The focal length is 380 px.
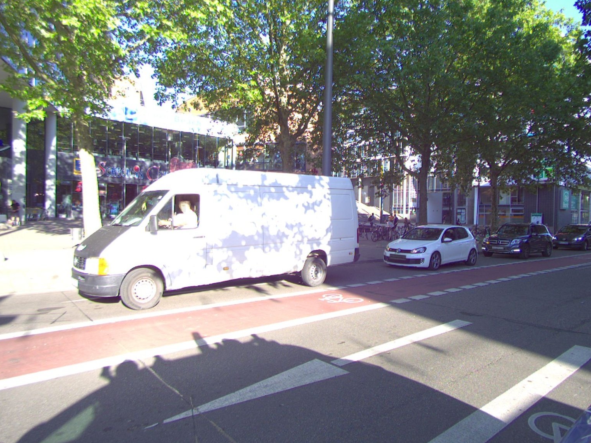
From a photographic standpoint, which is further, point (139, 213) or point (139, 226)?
point (139, 213)

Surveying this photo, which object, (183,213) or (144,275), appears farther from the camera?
(183,213)

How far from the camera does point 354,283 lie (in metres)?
9.29

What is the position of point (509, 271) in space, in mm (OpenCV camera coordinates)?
(6447, 1448, 11648)

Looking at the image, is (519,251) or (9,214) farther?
(9,214)

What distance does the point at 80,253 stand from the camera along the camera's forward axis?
6512 millimetres

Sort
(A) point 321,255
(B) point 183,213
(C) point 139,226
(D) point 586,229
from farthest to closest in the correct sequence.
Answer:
(D) point 586,229
(A) point 321,255
(B) point 183,213
(C) point 139,226

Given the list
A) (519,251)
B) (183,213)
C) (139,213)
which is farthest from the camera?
(519,251)

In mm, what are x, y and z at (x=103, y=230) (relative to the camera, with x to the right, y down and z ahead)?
(-3386, 159, 6733)

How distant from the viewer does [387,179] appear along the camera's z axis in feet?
107

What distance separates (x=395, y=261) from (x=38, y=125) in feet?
129

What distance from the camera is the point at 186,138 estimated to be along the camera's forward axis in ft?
155

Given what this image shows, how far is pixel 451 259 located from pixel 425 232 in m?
1.84

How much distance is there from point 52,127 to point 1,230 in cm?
1524

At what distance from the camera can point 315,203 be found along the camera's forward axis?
9.04 m

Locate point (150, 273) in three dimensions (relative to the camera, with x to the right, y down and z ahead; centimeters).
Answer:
(-246, 85, 647)

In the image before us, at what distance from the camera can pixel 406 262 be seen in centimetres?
1242

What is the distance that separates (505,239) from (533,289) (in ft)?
31.5

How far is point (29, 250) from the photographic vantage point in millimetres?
14381

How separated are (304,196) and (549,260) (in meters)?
12.0

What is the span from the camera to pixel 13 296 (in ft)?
23.2

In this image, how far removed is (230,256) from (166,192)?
5.54 feet

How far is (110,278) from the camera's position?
19.9ft
